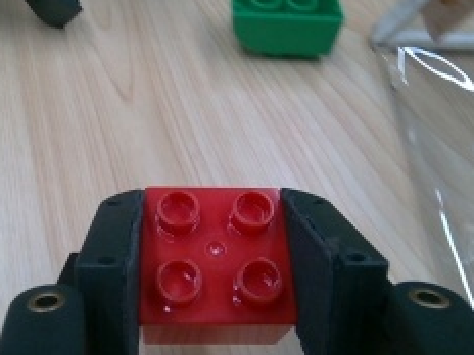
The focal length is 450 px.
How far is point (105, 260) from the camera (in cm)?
7.3
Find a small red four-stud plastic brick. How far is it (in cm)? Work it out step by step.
Position in the image: (215, 260)
Edges: (218, 188), (218, 341)
Apparent size = 341 − 188 = 153 px
Actual size ≈ 3.3 cm
Depth = focal length × actual size / apparent size = 450 × 3.3 / 153 = 9.7 cm
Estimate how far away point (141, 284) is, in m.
0.09
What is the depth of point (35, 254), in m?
0.15
